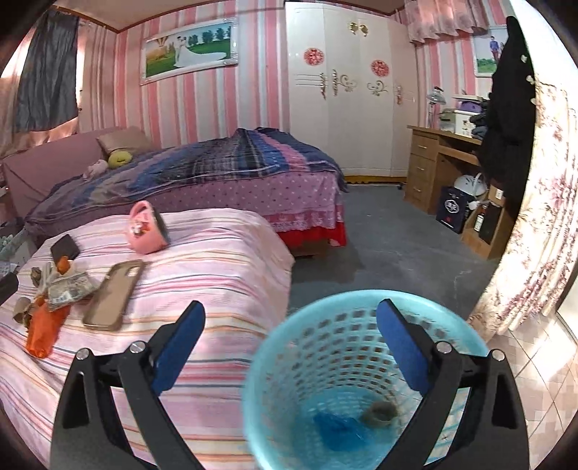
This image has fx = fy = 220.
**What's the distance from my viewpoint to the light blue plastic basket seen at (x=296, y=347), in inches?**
8.8 in.

